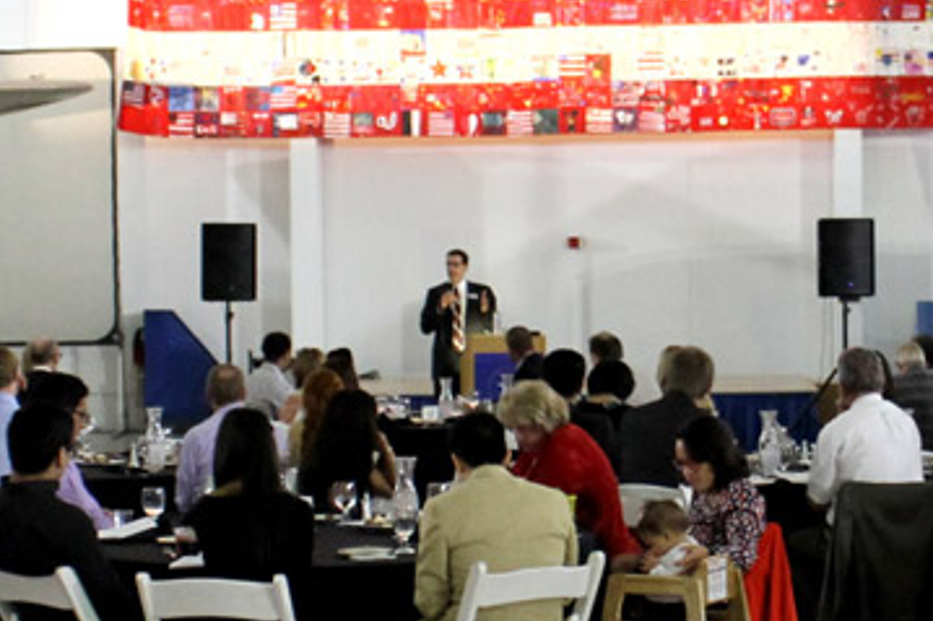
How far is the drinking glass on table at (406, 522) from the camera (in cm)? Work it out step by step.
Opposite edges: (409, 483), (409, 553)
Physical span ≈ 22.2 cm
Span in pixels = 553 − 483 = 70 px
Focal length ≈ 2090 px
Distance = focal length × physical span ÷ span in pixels = 2090 × 22.2 ÷ 70 = 662.8 cm
